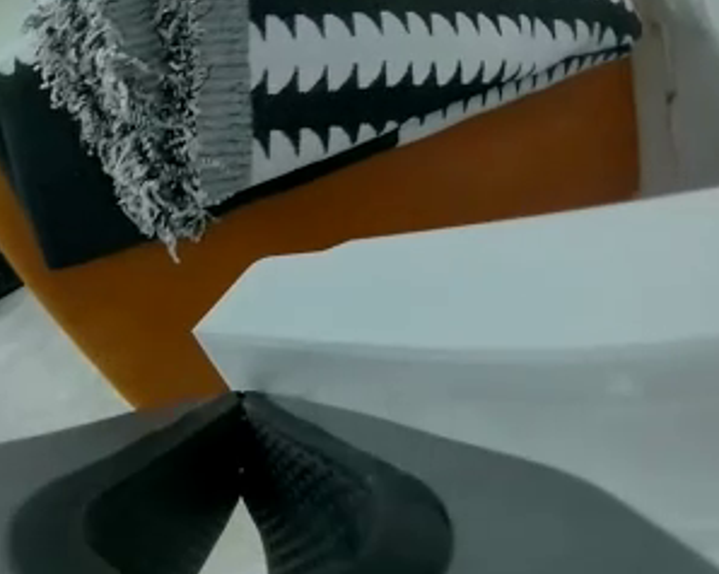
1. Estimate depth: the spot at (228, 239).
The spot at (228, 239) sits about 24 centimetres away.
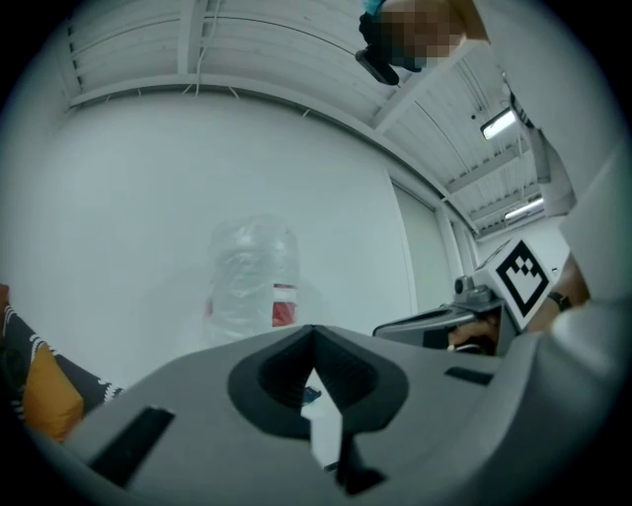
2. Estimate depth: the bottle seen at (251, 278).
The bottle seen at (251, 278) sits about 31 centimetres away.
